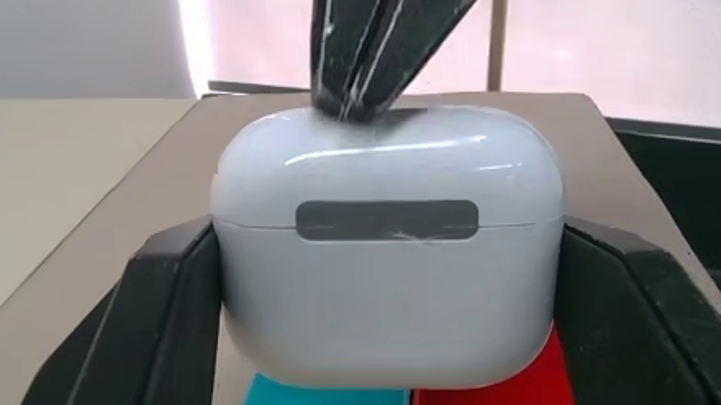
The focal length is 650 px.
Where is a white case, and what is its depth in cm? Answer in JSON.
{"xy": [390, 248], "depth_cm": 8.9}
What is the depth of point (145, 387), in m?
0.06
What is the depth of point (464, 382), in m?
0.10
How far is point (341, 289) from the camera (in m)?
0.09
